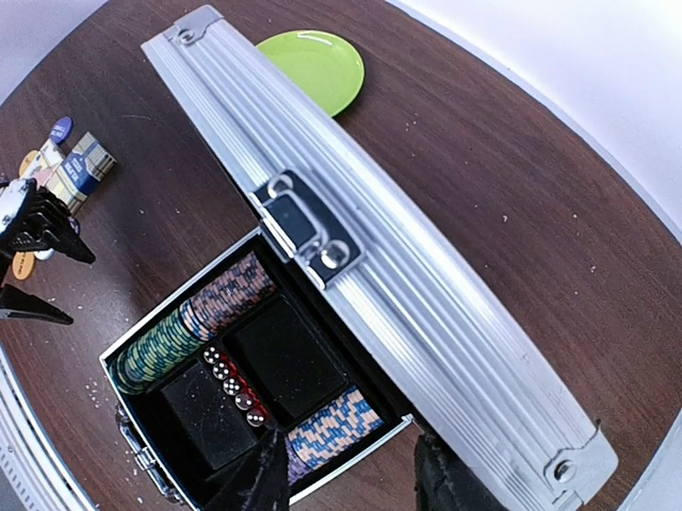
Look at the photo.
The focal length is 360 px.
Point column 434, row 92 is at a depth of 373 millimeters.
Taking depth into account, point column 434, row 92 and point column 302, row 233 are 356 millimeters apart.
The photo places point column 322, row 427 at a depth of 252 millimeters.
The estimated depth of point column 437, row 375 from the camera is 80 millimeters.
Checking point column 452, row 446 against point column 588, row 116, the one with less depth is point column 452, row 446.
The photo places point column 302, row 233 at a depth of 84 millimeters.
